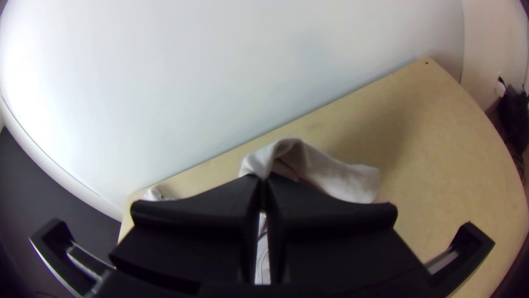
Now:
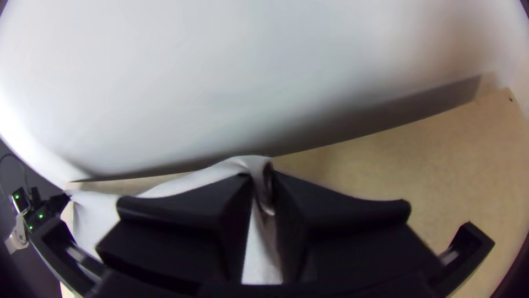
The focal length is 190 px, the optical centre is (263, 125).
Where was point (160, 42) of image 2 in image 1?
[250, 78]
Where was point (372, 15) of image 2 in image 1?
[323, 56]
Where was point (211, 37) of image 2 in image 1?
[269, 75]
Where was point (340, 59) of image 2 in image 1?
[316, 75]
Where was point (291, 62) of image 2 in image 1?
[298, 80]
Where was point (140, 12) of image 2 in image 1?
[242, 67]
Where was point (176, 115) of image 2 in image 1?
[253, 109]
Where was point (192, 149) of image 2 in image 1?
[258, 129]
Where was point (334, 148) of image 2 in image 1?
[321, 109]
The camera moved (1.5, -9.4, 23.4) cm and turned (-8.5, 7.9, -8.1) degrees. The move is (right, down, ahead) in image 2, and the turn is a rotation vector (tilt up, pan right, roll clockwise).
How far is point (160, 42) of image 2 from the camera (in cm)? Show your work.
Same point in image 1: (250, 78)
Lens distortion: too large to triangulate
Depth by eye ≈ 11.2 cm
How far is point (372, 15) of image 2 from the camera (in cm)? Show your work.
Same point in image 1: (323, 56)
Lens distortion: too large to triangulate
Depth by eye ≈ 10.3 cm
